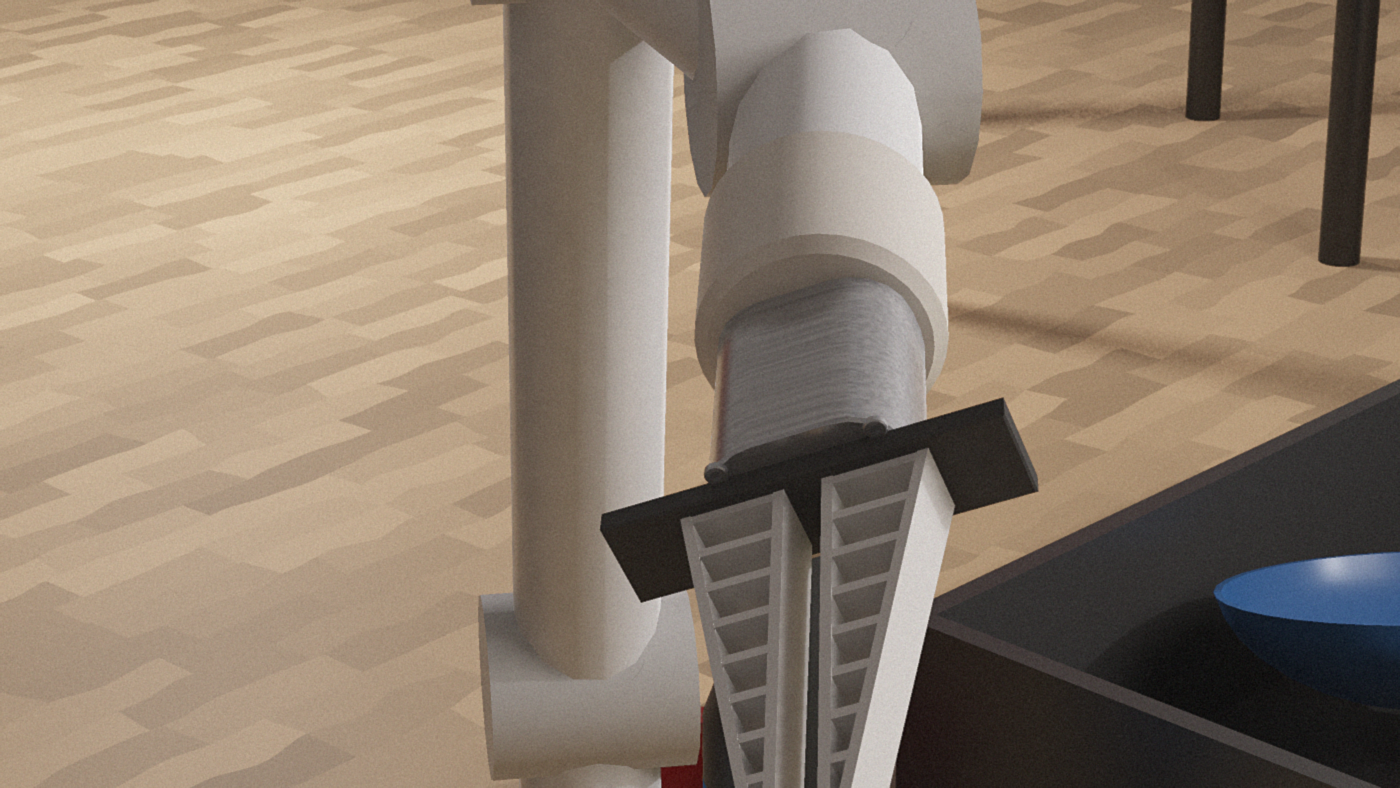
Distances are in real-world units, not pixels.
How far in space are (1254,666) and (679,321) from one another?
1.952 feet

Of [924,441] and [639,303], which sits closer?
[924,441]

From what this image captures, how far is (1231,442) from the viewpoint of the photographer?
1.517 metres

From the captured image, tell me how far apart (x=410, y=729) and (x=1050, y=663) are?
339 millimetres

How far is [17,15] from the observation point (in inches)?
101.56

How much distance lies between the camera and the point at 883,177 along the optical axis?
0.592 metres

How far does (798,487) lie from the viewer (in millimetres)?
535

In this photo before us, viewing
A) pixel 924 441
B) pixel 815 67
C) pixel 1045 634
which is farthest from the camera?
pixel 1045 634

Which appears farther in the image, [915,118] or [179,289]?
[179,289]

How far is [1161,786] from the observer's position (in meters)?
0.959

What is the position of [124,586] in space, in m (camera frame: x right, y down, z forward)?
(-0.289, 0.097, 1.352)

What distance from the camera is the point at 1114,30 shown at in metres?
2.468

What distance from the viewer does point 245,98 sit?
227.1 cm

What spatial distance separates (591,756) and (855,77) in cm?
29.3

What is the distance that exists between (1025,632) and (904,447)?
0.565 m

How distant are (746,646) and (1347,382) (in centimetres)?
115.5

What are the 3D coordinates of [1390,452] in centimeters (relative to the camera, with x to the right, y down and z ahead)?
(32.2, 2.7, 125.8)

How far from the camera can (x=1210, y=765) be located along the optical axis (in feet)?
3.085

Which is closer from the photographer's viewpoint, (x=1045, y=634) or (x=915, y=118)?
(x=915, y=118)

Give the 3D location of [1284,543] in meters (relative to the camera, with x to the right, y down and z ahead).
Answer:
(0.262, 0.067, 1.208)

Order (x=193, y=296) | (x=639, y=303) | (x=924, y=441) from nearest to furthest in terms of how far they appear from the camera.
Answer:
1. (x=924, y=441)
2. (x=639, y=303)
3. (x=193, y=296)

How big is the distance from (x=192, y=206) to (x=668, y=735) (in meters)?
1.213

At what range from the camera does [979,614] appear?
105.3 cm
